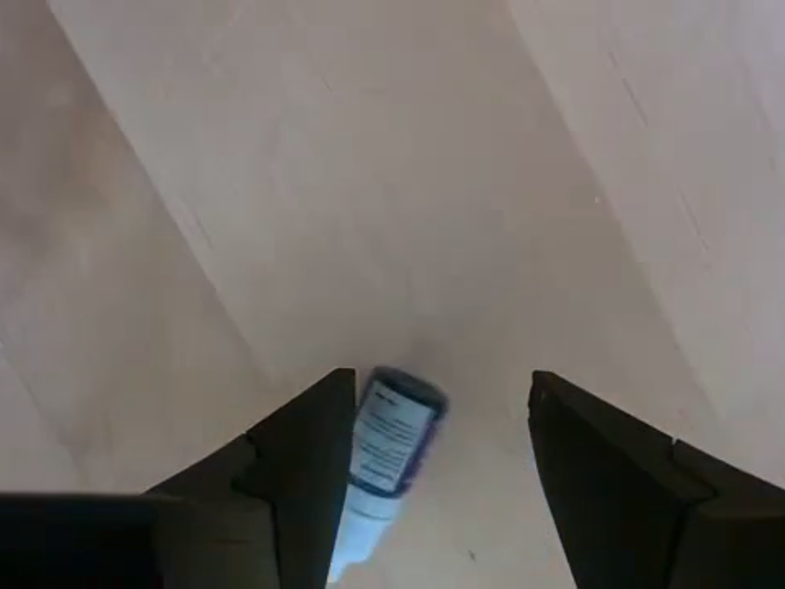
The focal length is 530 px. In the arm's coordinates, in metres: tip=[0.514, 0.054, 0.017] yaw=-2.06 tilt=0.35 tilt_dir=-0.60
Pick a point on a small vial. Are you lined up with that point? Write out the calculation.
Small vial: pixel (383, 445)
Going straight down, the gripper lands at: (429, 377)
Error right in the image ~ -0.011 m
Error up in the image ~ -0.014 m
Image right, in the arm's axes = (cos(yaw), sin(yaw)) = (cos(-2.06), sin(-2.06)) = (-0.470, -0.883)
Image up, in the arm's axes = (-sin(yaw), cos(yaw)) = (0.883, -0.470)
Move = error right * image right + error up * image up = -0.011 * (-0.470, -0.883) + (-0.014) * (0.883, -0.470) = (-0.007, 0.016) m
New position = tip + move = (0.514, 0.054) + (-0.007, 0.016) = (0.507, 0.070) m
Length of the move = sqrt((-0.007)**2 + 0.016**2) = 0.017 m
Lined up (within 0.02 m)? 0.017 < 0.02, so yes
